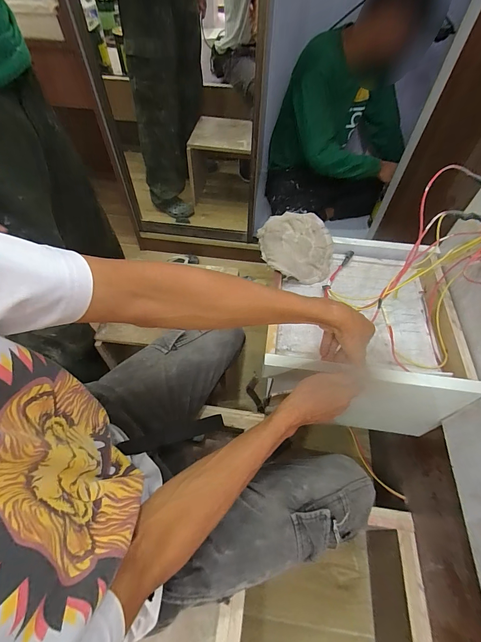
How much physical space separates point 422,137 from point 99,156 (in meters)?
1.207

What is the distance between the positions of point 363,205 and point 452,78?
1.965 ft

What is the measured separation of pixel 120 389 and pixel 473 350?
61.6cm

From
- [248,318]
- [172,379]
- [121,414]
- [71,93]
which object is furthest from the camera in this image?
[71,93]

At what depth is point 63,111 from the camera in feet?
3.395

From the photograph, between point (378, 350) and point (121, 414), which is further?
point (378, 350)

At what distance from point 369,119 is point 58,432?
162.0cm

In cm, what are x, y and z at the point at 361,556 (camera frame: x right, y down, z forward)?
(31.8, 61.9, 79.8)

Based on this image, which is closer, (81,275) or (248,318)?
(81,275)

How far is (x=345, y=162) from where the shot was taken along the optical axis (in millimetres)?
1164

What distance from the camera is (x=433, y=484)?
659 millimetres

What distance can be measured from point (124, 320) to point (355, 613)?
907mm

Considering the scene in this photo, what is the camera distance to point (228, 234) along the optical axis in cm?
132.8

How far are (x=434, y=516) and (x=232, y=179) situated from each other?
1.777 meters

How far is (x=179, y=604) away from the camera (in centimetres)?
36.8

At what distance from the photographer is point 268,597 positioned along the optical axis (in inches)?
29.29

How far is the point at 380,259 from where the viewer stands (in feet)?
2.289

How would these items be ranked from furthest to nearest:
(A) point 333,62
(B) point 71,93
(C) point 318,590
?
1. (A) point 333,62
2. (B) point 71,93
3. (C) point 318,590

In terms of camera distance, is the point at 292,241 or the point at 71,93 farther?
the point at 71,93

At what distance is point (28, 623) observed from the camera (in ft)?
0.583

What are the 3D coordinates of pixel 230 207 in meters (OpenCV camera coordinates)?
(-0.053, -0.622, 1.673)

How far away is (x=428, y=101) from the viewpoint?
915mm

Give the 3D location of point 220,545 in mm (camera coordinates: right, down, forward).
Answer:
(-26, 291, 394)
